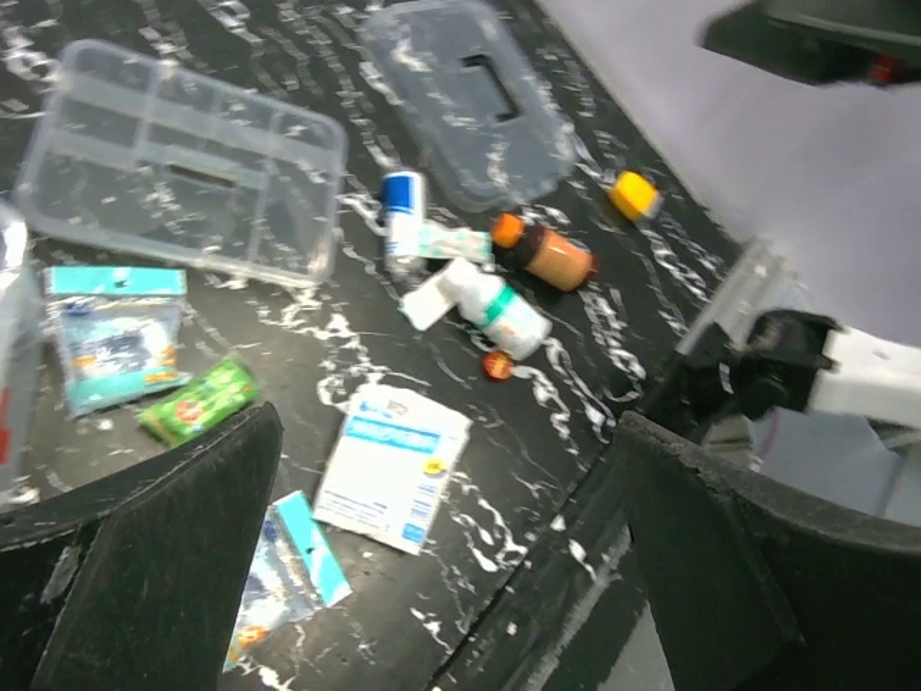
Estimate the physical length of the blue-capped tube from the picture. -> 96 millimetres
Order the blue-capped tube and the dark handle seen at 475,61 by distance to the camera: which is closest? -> the blue-capped tube
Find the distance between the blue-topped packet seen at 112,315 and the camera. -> 369 millimetres
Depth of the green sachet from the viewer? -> 373 millimetres
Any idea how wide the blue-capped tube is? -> 33 millimetres
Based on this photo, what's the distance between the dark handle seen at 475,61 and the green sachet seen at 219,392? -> 435 millimetres
